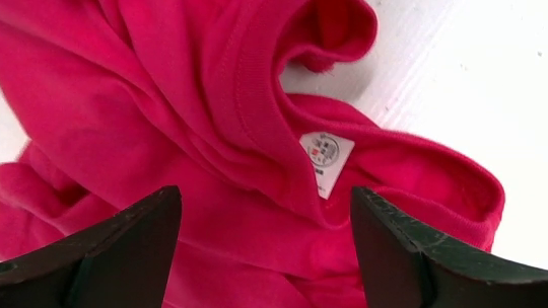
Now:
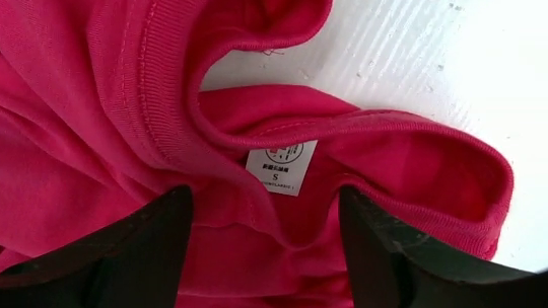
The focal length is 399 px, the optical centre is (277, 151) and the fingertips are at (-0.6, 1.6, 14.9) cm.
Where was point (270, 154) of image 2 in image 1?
[313, 153]
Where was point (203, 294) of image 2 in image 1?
[240, 260]
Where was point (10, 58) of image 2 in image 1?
[138, 46]
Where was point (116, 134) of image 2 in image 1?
[205, 109]
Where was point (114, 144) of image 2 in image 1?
[201, 118]
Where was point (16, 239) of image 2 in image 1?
[102, 186]
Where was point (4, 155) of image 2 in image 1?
[114, 117]
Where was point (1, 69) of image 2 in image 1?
[128, 54]
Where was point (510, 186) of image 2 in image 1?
[502, 200]
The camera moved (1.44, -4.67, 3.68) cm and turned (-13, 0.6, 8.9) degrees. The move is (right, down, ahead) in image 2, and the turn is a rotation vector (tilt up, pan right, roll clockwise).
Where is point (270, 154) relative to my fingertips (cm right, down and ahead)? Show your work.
Match in image 1: (313, 153)
Lens distortion: small
Without the rotation = (313, 153) rotated by (13, -0.6, -8.9) degrees = (302, 56)
Disparity in y = 56 - 154 = -98 px
Pixels from centre = 56 - 151 = -95 px
Depth = (focal length * move down - pixels from centre * move ahead) / disparity = (399 * (-4.67) - (-95) * 3.68) / (-98) = (-1863.33 - (-349.6)) / (-98) = -1513.73 / (-98) = 15.4 cm
Right of the camera = (x - centre x) * depth / focal length = (270 - 277) * 15.4 / 399 = -0.3 cm
Down from the camera = (y - centre y) * depth / focal length = (154 - 151) * 15.4 / 399 = 0.1 cm
From the fingertips = (right, down, depth) - fingertips = (-0.3, 0.1, 15.4) - (-0.6, 1.6, 14.9) = (0.3, -1.5, 0.5) cm
Is that point where the fingertips would close? maybe
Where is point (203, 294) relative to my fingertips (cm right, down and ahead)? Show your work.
Match in image 1: (240, 260)
Lens distortion: small
Without the rotation = (240, 260) rotated by (13, -0.6, -8.9) degrees = (247, 172)
Disparity in y = 172 - 294 = -122 px
Pixels from centre = 172 - 151 = 21 px
Depth = (focal length * move down - pixels from centre * move ahead) / disparity = (399 * (-4.67) - 21 * 3.68) / (-122) = (-1863.33 - 77.28) / (-122) = -1940.61 / (-122) = 15.9 cm
Right of the camera = (x - centre x) * depth / focal length = (203 - 277) * 15.9 / 399 = -2.9 cm
Down from the camera = (y - centre y) * depth / focal length = (294 - 151) * 15.9 / 399 = 5.7 cm
From the fingertips = (right, down, depth) - fingertips = (-2.9, 5.7, 15.9) - (-0.6, 1.6, 14.9) = (-2.3, 4.1, 1.0) cm
Is that point where the fingertips would close? no
